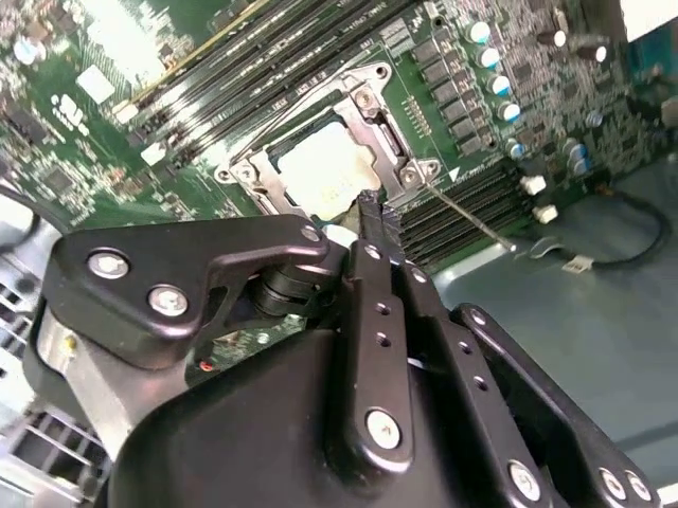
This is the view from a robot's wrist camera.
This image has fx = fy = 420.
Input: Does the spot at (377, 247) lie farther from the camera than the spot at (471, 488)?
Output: yes
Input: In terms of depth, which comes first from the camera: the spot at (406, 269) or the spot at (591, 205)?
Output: the spot at (406, 269)
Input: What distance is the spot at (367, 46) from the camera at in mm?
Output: 189 millimeters
